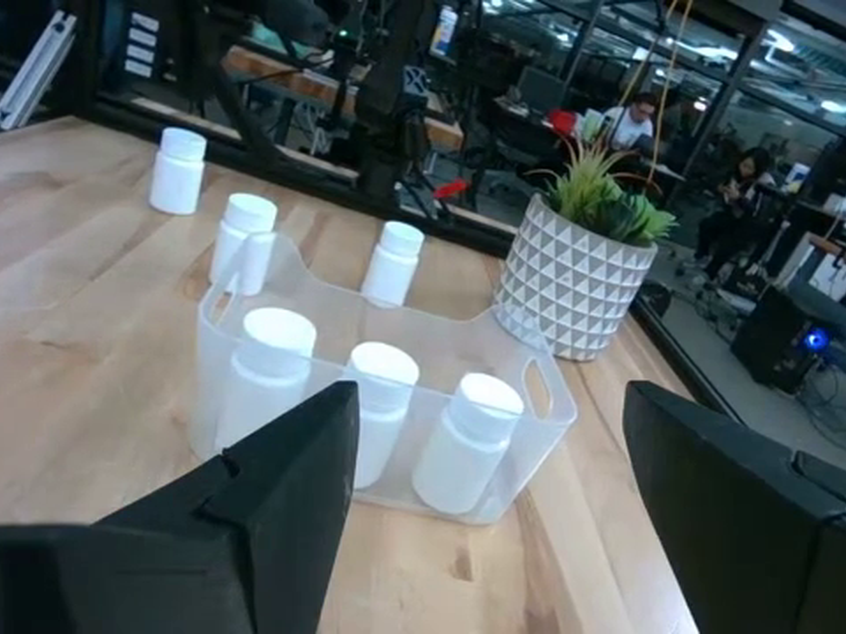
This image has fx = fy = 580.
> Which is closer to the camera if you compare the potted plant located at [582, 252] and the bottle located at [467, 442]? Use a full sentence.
Of the potted plant located at [582, 252] and the bottle located at [467, 442], the one in front from the camera's view is the bottle.
